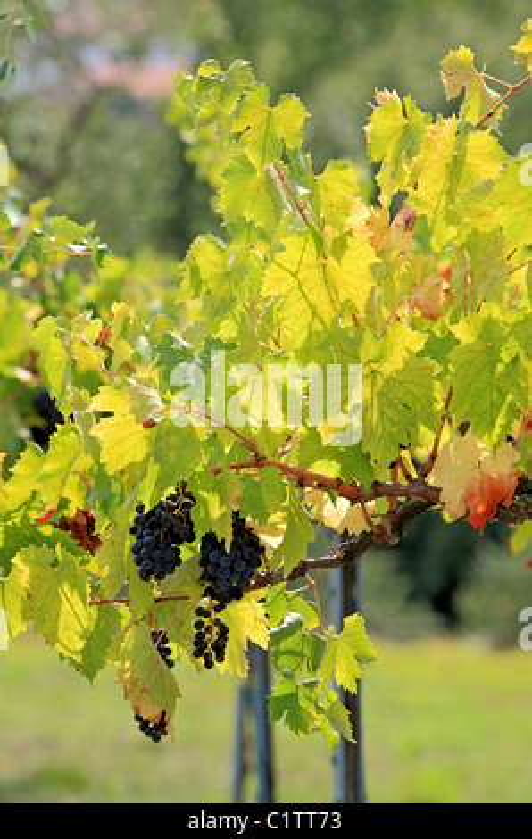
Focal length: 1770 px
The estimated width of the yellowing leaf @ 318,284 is 10.4 cm.
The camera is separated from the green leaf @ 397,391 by 153.9 cm.
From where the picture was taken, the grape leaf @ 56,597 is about 165.1 cm away.
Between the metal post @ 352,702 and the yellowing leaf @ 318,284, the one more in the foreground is the yellowing leaf.
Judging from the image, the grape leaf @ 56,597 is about 11.2 cm long.
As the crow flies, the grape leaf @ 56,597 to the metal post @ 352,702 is 67.9 cm.
